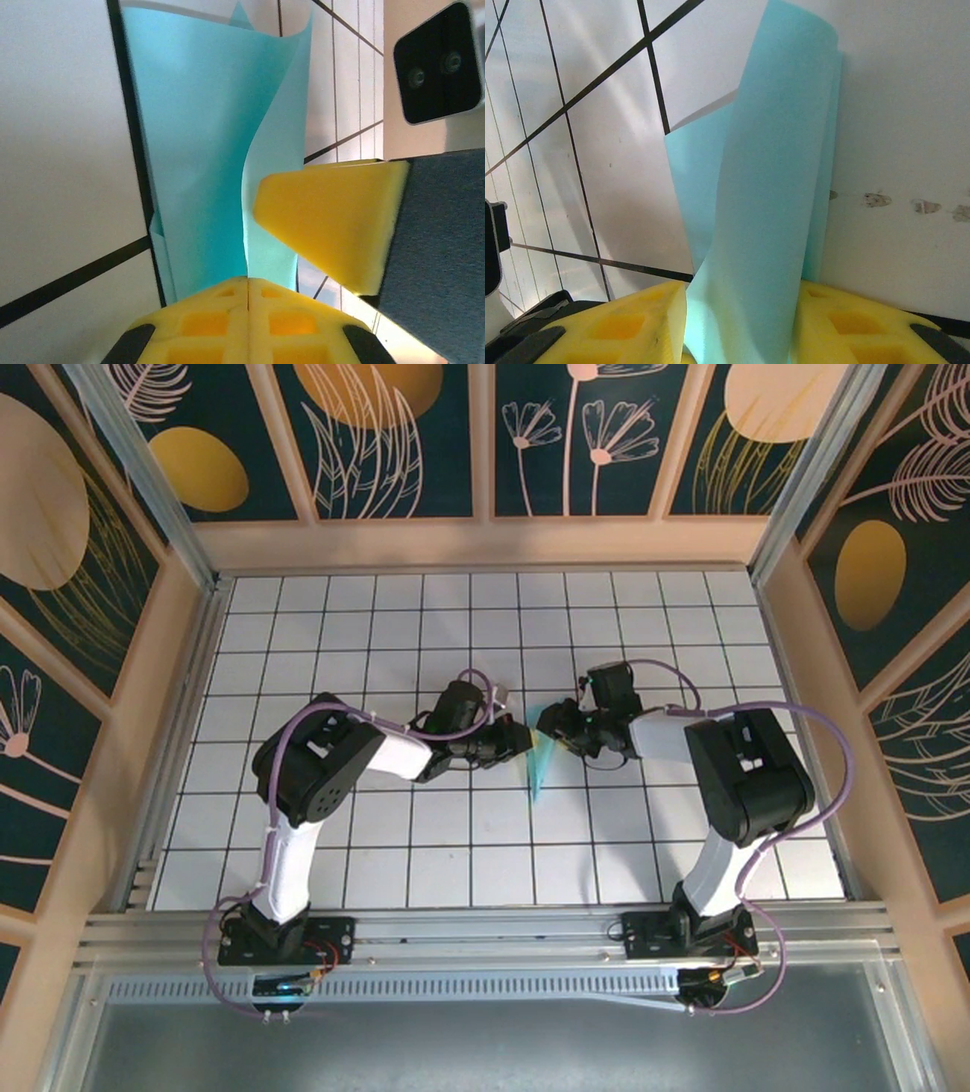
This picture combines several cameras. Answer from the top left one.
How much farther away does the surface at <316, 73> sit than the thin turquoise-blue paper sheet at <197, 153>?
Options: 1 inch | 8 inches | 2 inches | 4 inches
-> 4 inches
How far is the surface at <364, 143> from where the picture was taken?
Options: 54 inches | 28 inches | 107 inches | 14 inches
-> 14 inches
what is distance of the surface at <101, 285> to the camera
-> 3 inches
